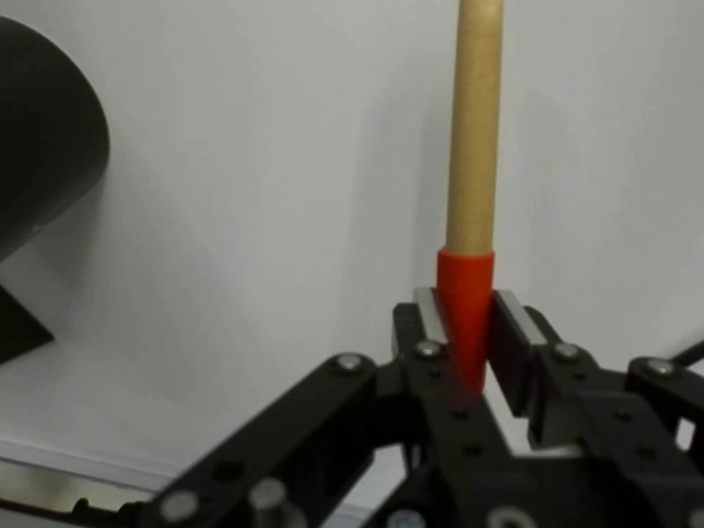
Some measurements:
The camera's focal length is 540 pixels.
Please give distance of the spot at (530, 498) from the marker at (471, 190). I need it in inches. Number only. 4
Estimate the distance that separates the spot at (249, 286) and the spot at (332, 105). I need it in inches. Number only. 4
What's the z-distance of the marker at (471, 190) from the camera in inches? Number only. 6
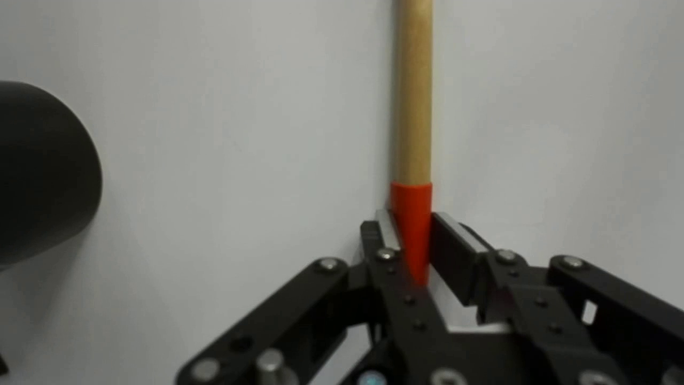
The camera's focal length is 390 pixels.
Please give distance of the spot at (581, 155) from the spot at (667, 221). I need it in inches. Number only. 2
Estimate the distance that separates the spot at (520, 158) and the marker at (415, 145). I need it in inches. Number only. 2
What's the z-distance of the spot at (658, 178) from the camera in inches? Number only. 6
